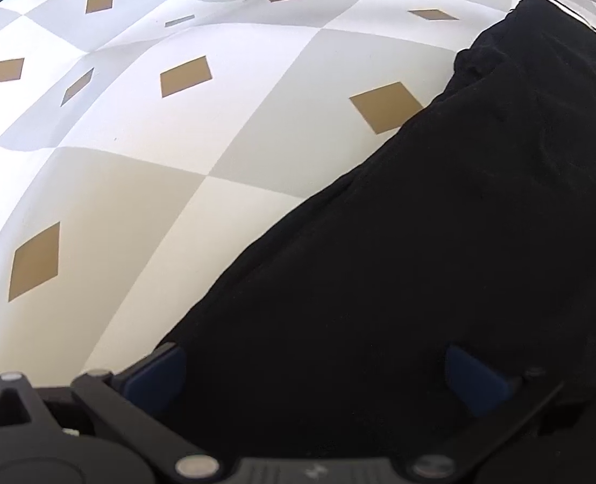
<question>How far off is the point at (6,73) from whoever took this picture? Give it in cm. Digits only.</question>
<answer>40.2</answer>
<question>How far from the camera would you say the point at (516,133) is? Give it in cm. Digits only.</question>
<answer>19.0</answer>
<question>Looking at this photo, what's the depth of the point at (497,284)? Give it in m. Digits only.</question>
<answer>0.151</answer>
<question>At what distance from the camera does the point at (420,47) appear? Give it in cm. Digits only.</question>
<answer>30.0</answer>
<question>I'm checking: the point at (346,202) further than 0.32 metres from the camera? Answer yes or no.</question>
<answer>No.</answer>
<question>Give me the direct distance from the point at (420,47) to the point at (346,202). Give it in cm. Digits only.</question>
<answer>21.3</answer>
